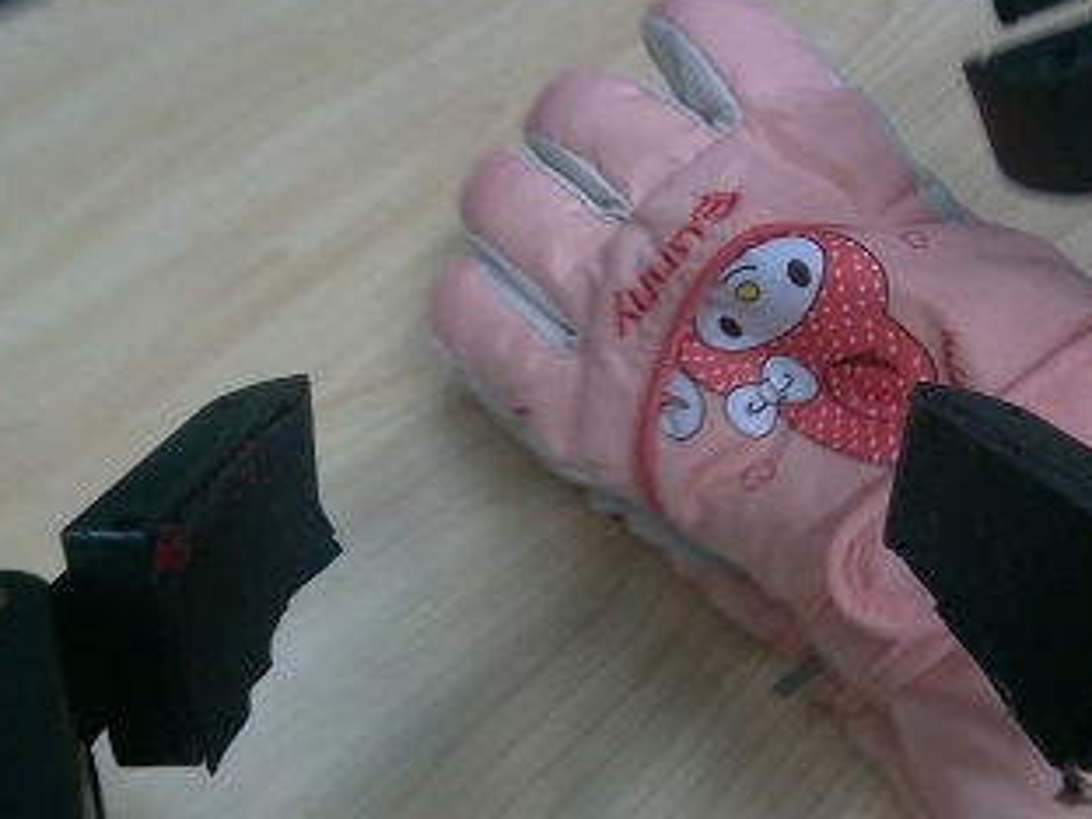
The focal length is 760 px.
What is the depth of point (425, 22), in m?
0.306
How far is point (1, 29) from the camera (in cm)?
31.3
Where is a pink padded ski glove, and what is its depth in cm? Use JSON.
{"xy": [729, 274], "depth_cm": 13.7}
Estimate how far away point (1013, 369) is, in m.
0.106
